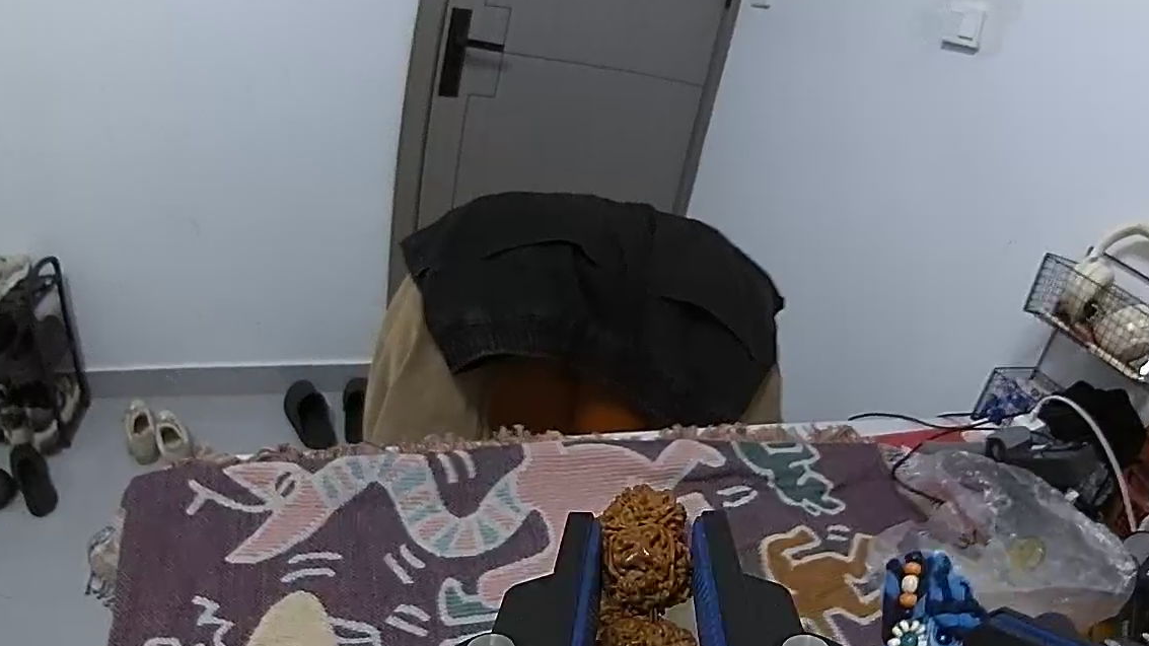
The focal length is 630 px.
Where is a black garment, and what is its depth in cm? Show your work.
Location: (639, 297)
Edges: (402, 250), (775, 347)
Size in the image = √((775 - 402)² + (347 - 250)²) = 385 px
Physical size ≈ 48.6 cm
Depth = focal length × physical size / size in the image = 630 × 48.6 / 385 = 79.5 cm
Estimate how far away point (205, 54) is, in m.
1.099
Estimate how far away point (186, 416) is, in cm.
145.6
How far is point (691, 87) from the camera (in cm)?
170.8
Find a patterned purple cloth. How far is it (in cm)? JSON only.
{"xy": [262, 572], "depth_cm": 38.5}
